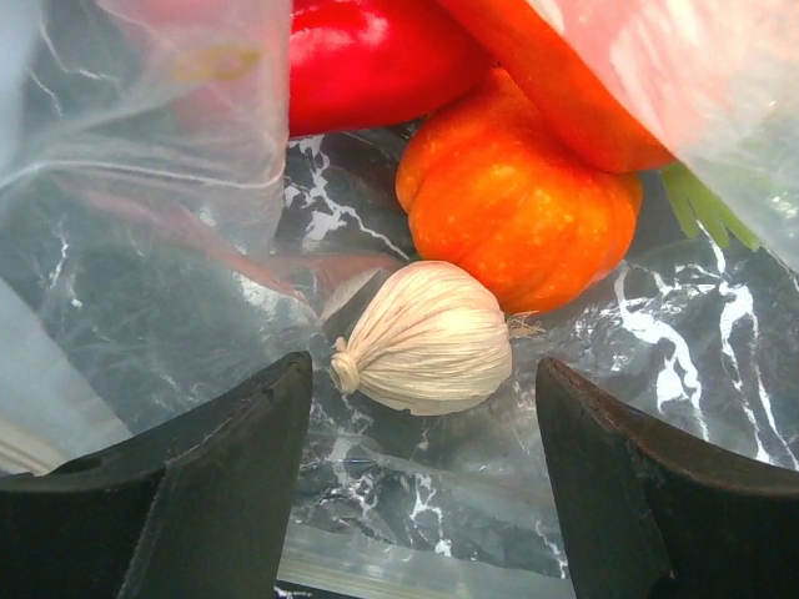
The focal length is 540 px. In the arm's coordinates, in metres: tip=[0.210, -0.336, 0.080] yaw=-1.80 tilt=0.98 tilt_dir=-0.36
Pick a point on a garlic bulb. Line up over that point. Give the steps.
Garlic bulb: at (422, 356)
Going straight down, the gripper lands at: (421, 368)
Offset right in the image ≈ -0.003 m
Offset up in the image ≈ 0.003 m
Image right, in the arm's axes = (cos(yaw), sin(yaw)) = (cos(-1.80), sin(-1.80)) = (-0.227, -0.974)
Image up, in the arm's axes = (-sin(yaw), cos(yaw)) = (0.974, -0.227)
Move = offset right · image right + offset up · image up = -0.003 · (-0.227, -0.974) + 0.003 · (0.974, -0.227) = (0.004, 0.002) m
Target = tip + move = (0.210, -0.336) + (0.004, 0.002) = (0.214, -0.334) m
Distance to move = √(0.004² + 0.002²) = 0.004 m
Lined up already (within 0.02 m)? 0.004 < 0.02, so yes
